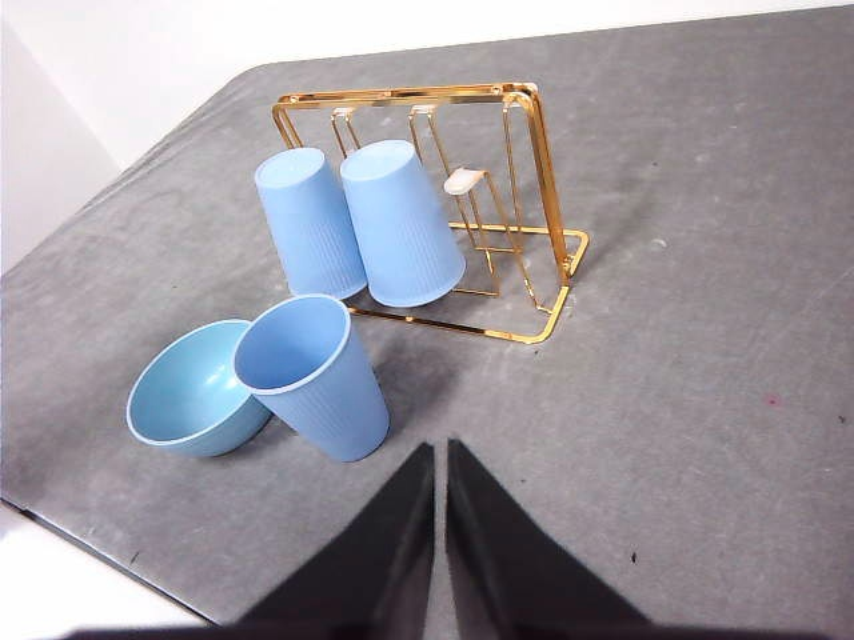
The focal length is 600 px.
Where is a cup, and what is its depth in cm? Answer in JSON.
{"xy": [314, 378], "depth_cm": 35.6}
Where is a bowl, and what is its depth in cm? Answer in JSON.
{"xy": [194, 390], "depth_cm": 51.3}
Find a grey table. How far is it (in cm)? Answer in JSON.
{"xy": [694, 362], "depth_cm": 40.8}
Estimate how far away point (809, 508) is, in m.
0.325
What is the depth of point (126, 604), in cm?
41.9
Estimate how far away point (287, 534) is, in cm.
41.7
